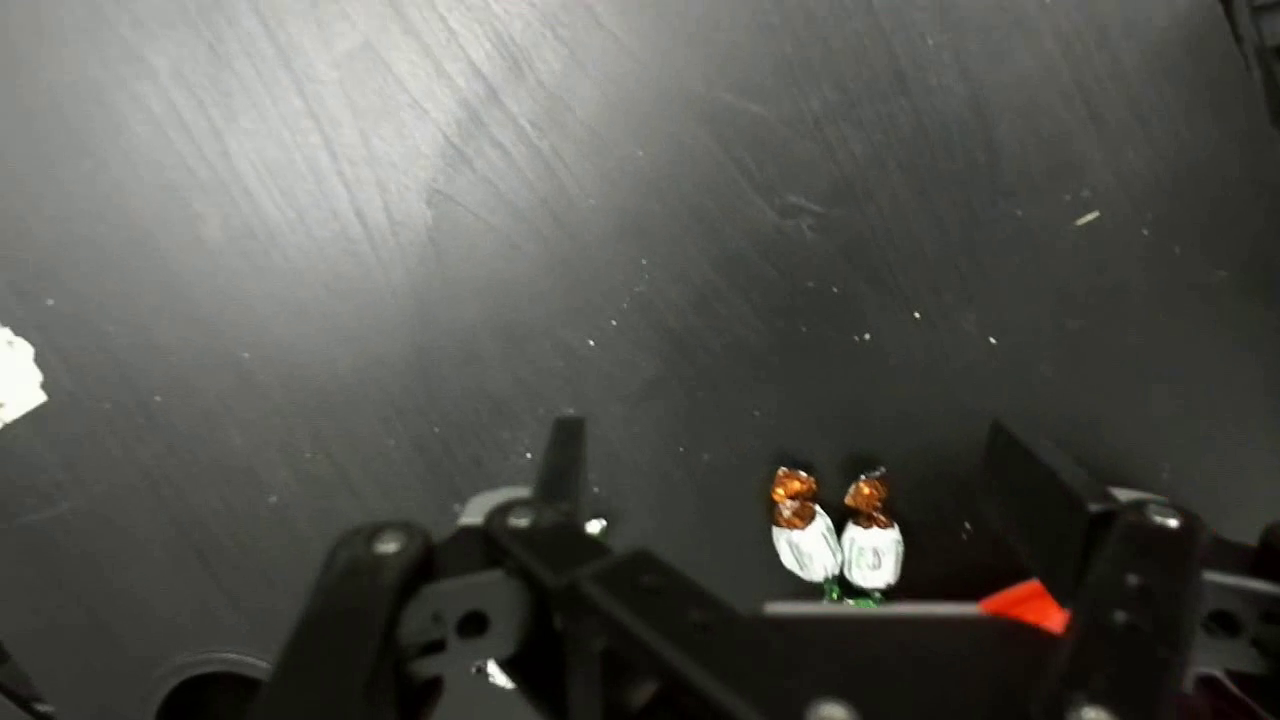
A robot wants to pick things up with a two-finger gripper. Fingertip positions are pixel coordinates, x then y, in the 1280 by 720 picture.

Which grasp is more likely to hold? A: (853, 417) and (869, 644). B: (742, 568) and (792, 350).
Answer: A

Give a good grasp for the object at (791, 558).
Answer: [[752, 562], [924, 500]]

